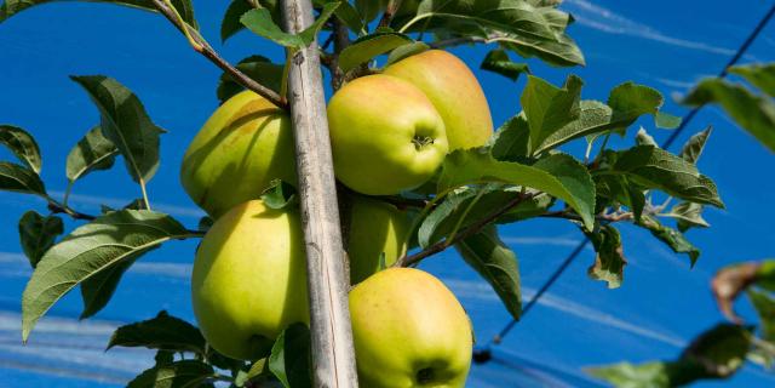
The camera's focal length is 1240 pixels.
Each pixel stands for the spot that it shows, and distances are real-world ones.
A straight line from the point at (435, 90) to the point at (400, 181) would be 0.073 meters long.
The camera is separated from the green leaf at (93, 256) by 0.649 meters.
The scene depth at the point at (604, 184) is 0.665 meters.
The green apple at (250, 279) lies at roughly 0.602 meters from the camera.
